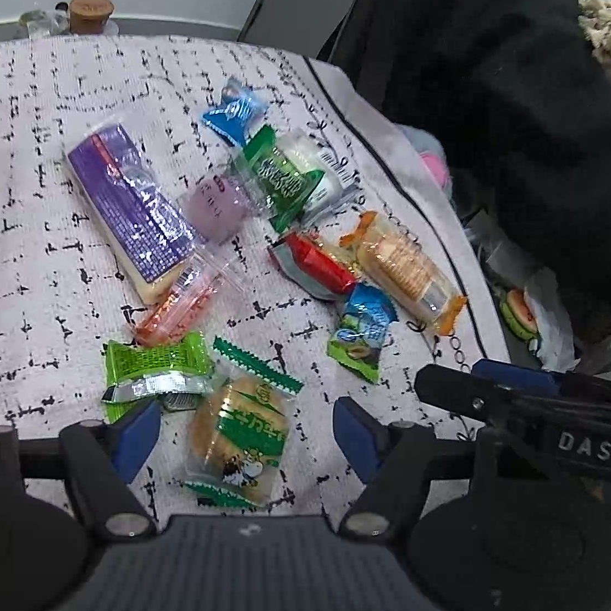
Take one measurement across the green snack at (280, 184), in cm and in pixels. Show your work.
Physical size ~ 5.5 cm
Endpoints: (242, 152), (304, 204)
Size in pixels = sqrt((304 - 242)**2 + (204 - 152)**2) = 81 px
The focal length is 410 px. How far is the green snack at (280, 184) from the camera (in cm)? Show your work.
Distance from the camera = focal length * physical size / size in pixels = 410 * 5.5 / 81 = 27.8 cm
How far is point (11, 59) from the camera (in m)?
0.277
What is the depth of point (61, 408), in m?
0.192
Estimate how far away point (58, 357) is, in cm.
20.1
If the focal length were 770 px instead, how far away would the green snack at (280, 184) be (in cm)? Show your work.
Distance from the camera = focal length * physical size / size in pixels = 770 * 5.5 / 81 = 52.3 cm
